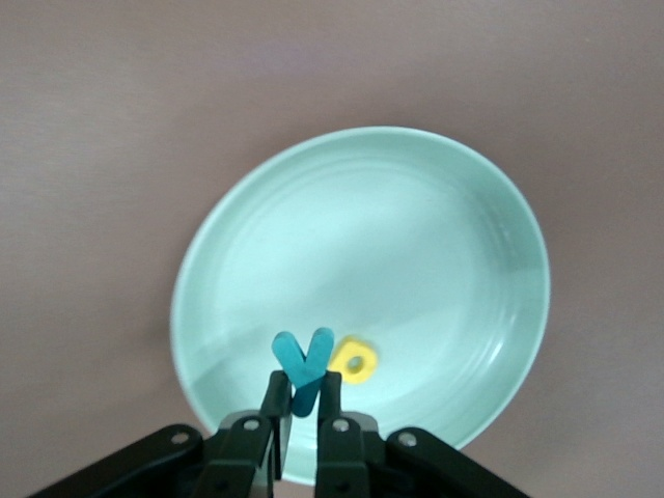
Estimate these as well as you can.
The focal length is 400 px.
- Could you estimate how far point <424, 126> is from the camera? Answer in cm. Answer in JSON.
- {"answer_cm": 21.0}
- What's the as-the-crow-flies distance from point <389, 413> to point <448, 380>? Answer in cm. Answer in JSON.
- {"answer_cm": 4.1}
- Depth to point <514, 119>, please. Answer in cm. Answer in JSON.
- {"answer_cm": 21.7}
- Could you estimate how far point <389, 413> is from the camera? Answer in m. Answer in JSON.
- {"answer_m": 0.244}
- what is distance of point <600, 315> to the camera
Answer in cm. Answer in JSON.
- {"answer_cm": 26.2}
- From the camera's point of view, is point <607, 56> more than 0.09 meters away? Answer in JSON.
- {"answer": true}
